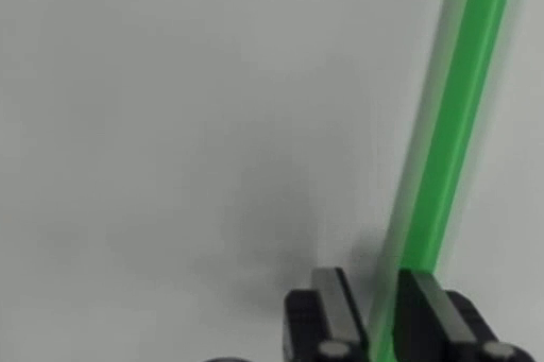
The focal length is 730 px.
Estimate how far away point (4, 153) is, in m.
0.169
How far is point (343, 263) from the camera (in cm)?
17.6
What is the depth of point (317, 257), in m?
0.176
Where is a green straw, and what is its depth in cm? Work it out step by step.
Position in the image: (470, 62)
Opposite edges: (417, 113), (473, 128)
Apparent size = √((473 - 417)² + (128 - 113)²) = 58 px
Real size ≈ 1.3 cm
Distance = focal length × real size / apparent size = 730 × 1.3 / 58 = 16.4 cm
